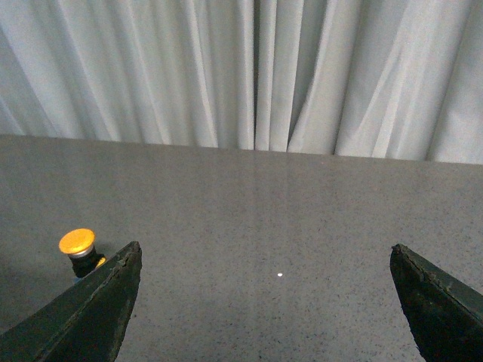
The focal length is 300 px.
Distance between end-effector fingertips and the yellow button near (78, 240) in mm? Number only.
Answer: 312
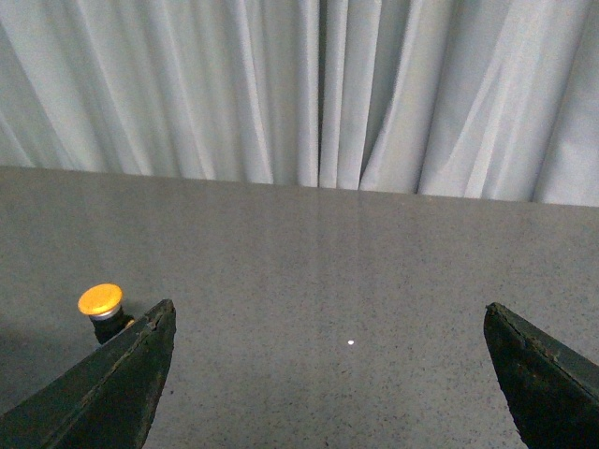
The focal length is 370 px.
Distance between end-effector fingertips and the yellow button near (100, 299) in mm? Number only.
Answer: 312
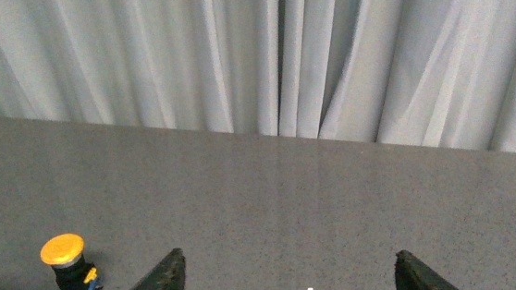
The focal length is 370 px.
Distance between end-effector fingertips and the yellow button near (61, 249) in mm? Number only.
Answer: 310
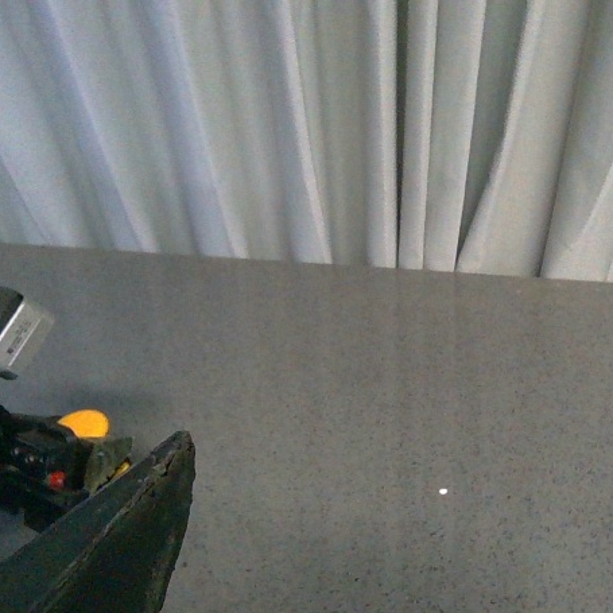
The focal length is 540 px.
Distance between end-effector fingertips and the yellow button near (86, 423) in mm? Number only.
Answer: 317
